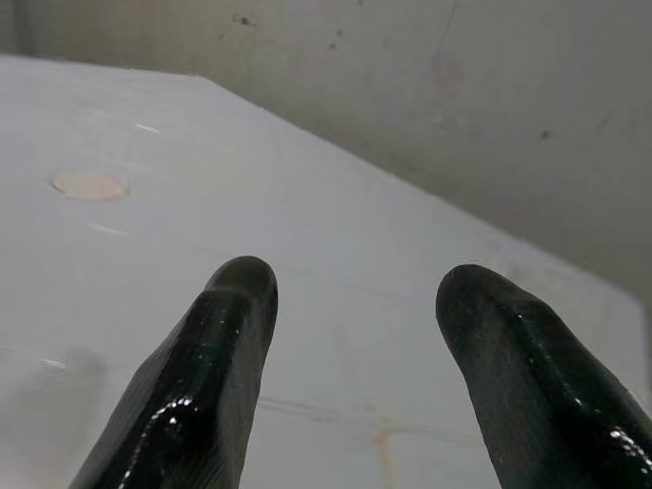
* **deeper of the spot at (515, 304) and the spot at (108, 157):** The spot at (108, 157).
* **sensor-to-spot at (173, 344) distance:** 65 mm.
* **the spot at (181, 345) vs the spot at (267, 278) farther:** The spot at (267, 278).
